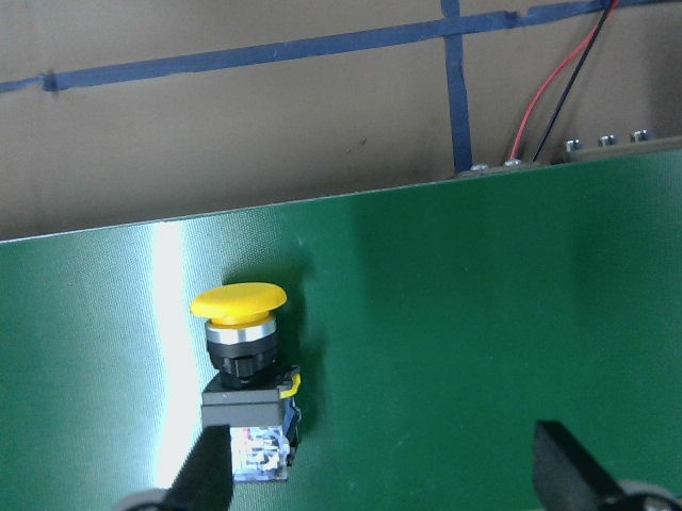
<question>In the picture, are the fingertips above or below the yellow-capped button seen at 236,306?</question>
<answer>below</answer>
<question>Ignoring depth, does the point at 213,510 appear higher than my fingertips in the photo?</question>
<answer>no</answer>
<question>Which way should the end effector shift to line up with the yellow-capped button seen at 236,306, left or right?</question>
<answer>left</answer>
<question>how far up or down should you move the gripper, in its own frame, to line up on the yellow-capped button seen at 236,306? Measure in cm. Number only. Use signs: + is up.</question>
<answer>3.2</answer>
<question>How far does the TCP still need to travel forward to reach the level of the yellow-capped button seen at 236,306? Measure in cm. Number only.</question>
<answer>4.7</answer>
